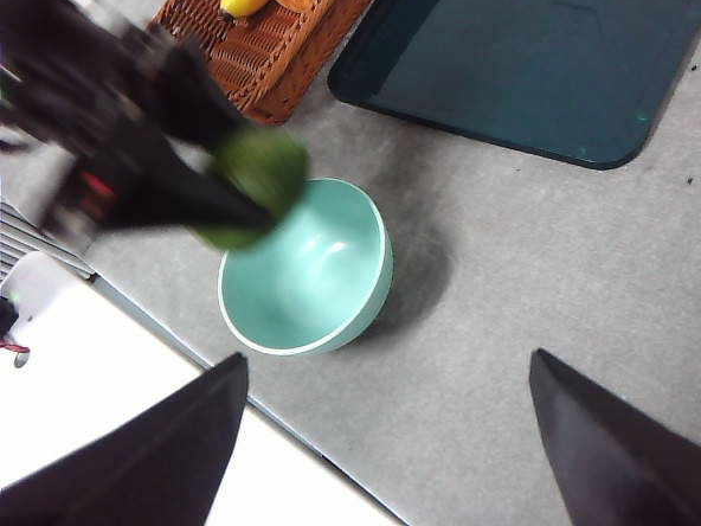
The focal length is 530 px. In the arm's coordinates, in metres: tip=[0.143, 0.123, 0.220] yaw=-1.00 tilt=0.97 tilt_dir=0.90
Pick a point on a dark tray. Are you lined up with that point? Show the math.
Dark tray: at (521, 53)
Going straight down, the gripper lands at: (547, 472)
Error right in the image ≈ 0.023 m, ignoring height (the point only appears left of the landing spot because of the viewpoint)
Error up in the image ≈ 0.288 m
Image right, in the arm's axes = (cos(yaw), sin(yaw)) = (cos(-1.00), sin(-1.00)) = (0.540, -0.841)
Image up, in the arm's axes = (-sin(yaw), cos(yaw)) = (0.841, 0.540)
Move = error right × image right + error up × image up = 0.023 × (0.540, -0.841) + 0.288 × (0.841, 0.540) = (0.255, 0.136) m
New position = tip + move = (0.143, 0.123) + (0.255, 0.136) = (0.398, 0.259) m
Distance to move = √(0.255² + 0.136²) = 0.289 m
Lined up (within 0.02 m)? 0.289 ≥ 0.02, so no
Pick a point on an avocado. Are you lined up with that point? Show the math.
Avocado: at (263, 175)
Going straight down, the gripper lands at: (547, 472)
Error right in the image ≈ -0.094 m
Error up in the image ≈ 0.121 m
Image right, in the arm's axes = (cos(yaw), sin(yaw)) = (cos(-1.00), sin(-1.00)) = (0.540, -0.841)
Image up, in the arm's axes = (-sin(yaw), cos(yaw)) = (0.841, 0.540)
Move = error right × image right + error up × image up = -0.094 × (0.540, -0.841) + 0.121 × (0.841, 0.540) = (0.051, 0.144) m
New position = tip + move = (0.143, 0.123) + (0.051, 0.144) = (0.194, 0.267) m
Distance to move = √(0.051² + 0.144²) = 0.153 m
Lined up (within 0.02 m)? 0.153 ≥ 0.02, so no
